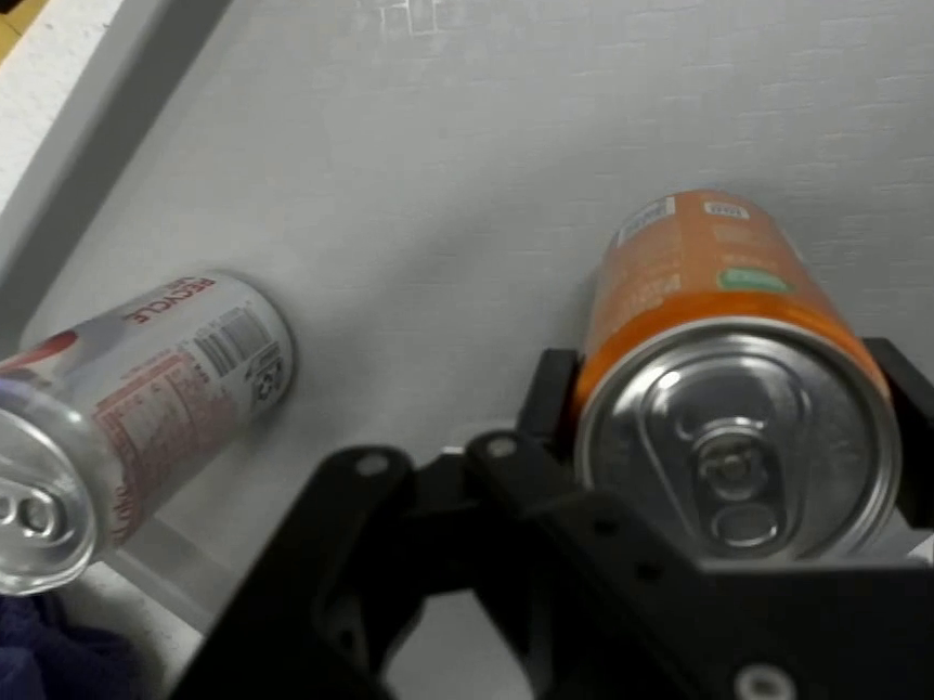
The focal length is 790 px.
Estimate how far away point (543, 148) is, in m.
0.253
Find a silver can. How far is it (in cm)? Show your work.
Pixel: (736, 422)
Opposite edges: (624, 356), (880, 528)
Size in pixels = sqrt((880 - 624)**2 + (528 - 356)**2) = 308 px
Actual size ~ 5.7 cm
Distance from the camera = focal length * actual size / size in pixels = 790 * 5.7 / 308 = 14.6 cm
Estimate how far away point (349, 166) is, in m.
0.263
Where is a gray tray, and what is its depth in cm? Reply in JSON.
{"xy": [389, 102], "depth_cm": 25.4}
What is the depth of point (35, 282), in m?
0.288
